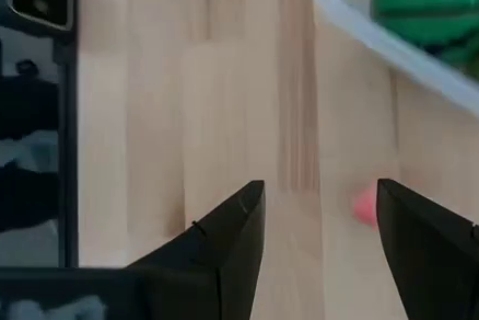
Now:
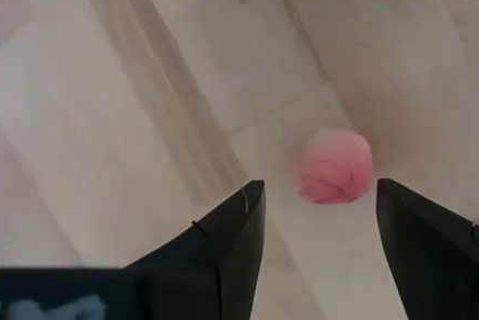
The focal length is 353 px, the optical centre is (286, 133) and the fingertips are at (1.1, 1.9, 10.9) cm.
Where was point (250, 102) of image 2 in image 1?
[344, 144]
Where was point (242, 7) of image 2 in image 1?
[366, 90]
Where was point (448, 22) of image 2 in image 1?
out of view
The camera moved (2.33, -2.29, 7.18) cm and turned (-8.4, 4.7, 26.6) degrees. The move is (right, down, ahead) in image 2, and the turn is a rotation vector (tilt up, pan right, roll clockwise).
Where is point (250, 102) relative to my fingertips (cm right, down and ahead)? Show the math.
Same point in image 1: (344, 144)
Lens distortion: small
Corrected for the turn = (344, 144) rotated by (8.4, -4.7, -26.6) degrees = (303, 73)
Parallax in x = 303 - 250 = 53 px
Pixels from centre = 303 - 286 = 17 px
Depth = (focal length * move right - pixels from centre * move ahead) / parallax = (353 * 2.33 - 17 * 7.18) / 53 = (822.49 - 122.06) / 53 = 700.43 / 53 = 13.2 cm
Right of the camera = (x - centre x) * depth / focal length = (250 - 286) * 13.2 / 353 = -1.3 cm
Down from the camera = (y - centre y) * depth / focal length = (102 - 133) * 13.2 / 353 = -1.2 cm
From the fingertips = (right, down, depth) - fingertips = (-1.3, -1.2, 13.2) - (1.1, 1.9, 10.9) = (-2.4, -3.1, 2.3) cm
Is that point where the fingertips would close? no
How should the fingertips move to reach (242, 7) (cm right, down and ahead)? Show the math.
Same point in image 1: (366, 90)
Lens distortion: small
Corrected for the turn = (366, 90) rotated by (8.4, -4.7, -26.6) degrees = (299, 13)
Parallax in x = 299 - 242 = 57 px
Pixels from centre = 299 - 286 = 13 px
Depth = (focal length * move right - pixels from centre * move ahead) / parallax = (353 * 2.33 - 13 * 7.18) / 57 = (822.49 - 93.34) / 57 = 729.15 / 57 = 12.8 cm
Right of the camera = (x - centre x) * depth / focal length = (242 - 286) * 12.8 / 353 = -1.6 cm
Down from the camera = (y - centre y) * depth / focal length = (7 - 133) * 12.8 / 353 = -4.6 cm
From the fingertips = (right, down, depth) - fingertips = (-1.6, -4.6, 12.8) - (1.1, 1.9, 10.9) = (-2.7, -6.5, 1.9) cm
Is that point where the fingertips would close? no
